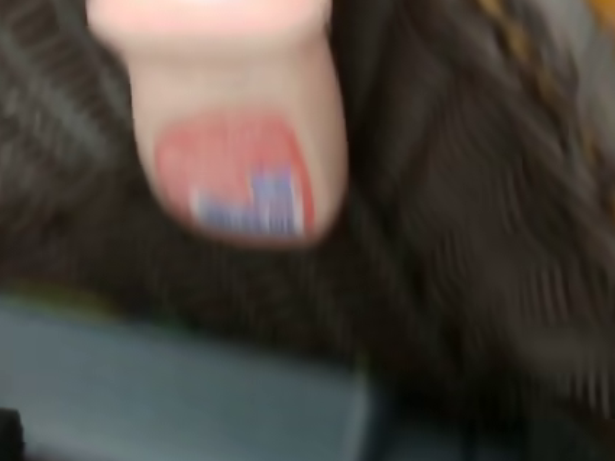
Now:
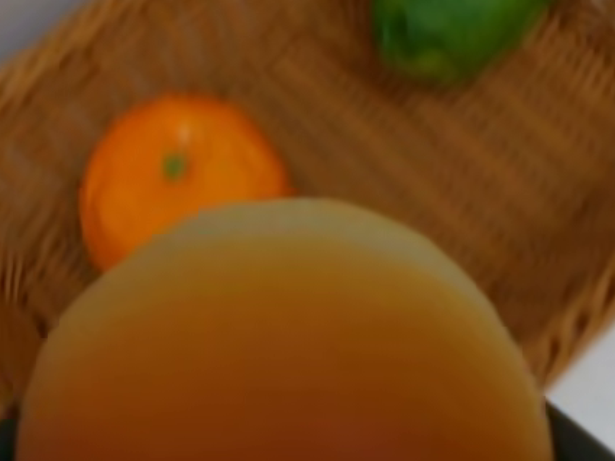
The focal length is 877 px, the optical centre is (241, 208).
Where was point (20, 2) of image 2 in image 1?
out of view
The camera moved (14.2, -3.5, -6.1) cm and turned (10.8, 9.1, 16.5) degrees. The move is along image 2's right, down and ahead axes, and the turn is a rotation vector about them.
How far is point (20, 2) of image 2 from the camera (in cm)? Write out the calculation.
Same point in image 1: out of view, so can't triangulate
Depth by eye ≈ 37.2 cm
